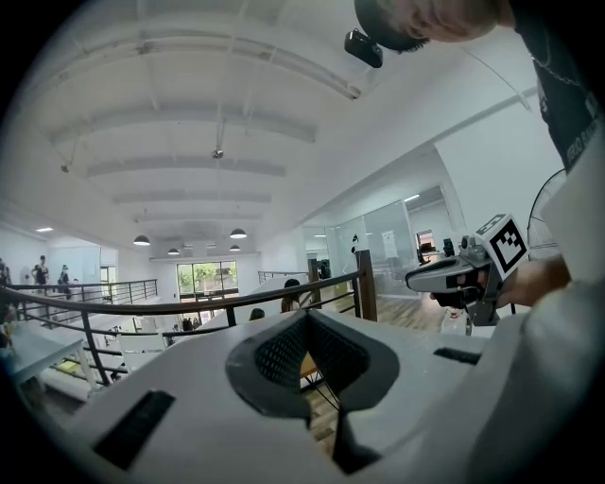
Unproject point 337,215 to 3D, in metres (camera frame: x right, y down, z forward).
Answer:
(1.043, -0.791, 4.338)

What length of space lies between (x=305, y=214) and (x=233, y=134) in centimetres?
231.4

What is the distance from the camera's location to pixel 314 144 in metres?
2.69

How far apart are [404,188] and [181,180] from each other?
19.480 ft

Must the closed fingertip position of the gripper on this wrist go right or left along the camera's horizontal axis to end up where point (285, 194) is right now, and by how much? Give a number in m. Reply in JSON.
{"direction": "left", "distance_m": 0.515}

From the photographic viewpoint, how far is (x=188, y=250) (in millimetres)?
5909

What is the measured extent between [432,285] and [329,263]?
491.0 centimetres

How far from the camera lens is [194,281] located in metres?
5.77

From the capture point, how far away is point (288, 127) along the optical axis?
235.1cm

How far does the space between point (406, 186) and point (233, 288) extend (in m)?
7.74

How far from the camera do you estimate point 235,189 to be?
4375mm

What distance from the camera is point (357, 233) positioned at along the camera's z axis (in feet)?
14.51

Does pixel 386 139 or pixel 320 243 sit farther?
pixel 320 243

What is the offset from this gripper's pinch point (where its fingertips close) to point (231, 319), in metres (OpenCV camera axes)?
(-0.597, 0.597, 0.894)

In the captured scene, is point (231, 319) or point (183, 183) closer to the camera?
point (231, 319)

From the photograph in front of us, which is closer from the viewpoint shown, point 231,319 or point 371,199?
point 231,319

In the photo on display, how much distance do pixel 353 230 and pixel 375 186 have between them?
196.9 cm

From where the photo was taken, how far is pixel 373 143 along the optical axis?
5.153ft

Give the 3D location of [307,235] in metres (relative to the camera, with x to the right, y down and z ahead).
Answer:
(0.149, -0.161, 4.990)

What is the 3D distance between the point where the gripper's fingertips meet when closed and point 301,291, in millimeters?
1295

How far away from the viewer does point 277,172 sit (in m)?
3.83

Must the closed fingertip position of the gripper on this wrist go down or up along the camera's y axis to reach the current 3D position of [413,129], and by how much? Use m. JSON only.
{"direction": "up", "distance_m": 1.269}

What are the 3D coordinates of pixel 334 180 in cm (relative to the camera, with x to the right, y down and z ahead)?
(52.3, -103.0, 229.9)

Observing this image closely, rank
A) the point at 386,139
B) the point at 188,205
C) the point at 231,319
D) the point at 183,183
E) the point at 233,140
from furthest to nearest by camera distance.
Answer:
the point at 188,205, the point at 183,183, the point at 233,140, the point at 386,139, the point at 231,319

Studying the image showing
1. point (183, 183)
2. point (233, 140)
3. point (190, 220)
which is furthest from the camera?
point (190, 220)

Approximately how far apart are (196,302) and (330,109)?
11.138 feet

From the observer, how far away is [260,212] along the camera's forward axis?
20.008 feet
